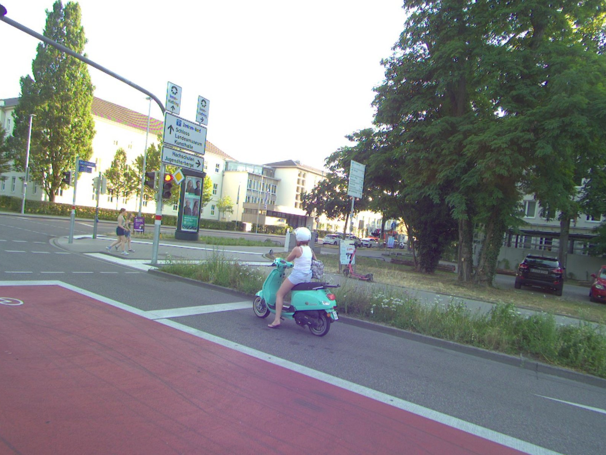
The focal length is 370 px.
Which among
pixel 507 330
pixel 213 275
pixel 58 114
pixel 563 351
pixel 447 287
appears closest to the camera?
pixel 563 351

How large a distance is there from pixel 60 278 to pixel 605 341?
10.4 meters

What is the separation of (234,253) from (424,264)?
10.3 metres

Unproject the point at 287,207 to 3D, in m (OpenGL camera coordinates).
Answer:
(-3.36, 4.01, -79.21)

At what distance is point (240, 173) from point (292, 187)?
37.5ft

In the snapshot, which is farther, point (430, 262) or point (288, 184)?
point (288, 184)

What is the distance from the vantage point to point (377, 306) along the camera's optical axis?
7788 mm

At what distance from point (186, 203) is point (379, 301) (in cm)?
1848

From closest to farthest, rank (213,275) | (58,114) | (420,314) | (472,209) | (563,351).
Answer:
1. (563,351)
2. (420,314)
3. (213,275)
4. (472,209)
5. (58,114)

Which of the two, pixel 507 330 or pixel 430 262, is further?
pixel 430 262

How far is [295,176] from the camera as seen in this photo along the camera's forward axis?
7838 centimetres

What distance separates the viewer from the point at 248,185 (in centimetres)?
7447

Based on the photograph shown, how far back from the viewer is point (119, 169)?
4595 cm

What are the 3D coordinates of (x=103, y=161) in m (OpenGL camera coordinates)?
(-29.13, 9.27, -54.09)

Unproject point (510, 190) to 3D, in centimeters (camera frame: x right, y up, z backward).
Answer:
(781, 132, -1430)

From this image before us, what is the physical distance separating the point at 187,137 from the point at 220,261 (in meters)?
5.18

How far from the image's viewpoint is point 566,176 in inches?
598

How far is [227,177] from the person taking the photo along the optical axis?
75.8 meters

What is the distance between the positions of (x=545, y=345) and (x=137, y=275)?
946 cm

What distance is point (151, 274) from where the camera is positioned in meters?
10.7

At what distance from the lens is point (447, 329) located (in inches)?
276

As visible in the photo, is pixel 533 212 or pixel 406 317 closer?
pixel 406 317

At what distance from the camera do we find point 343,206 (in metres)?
37.8
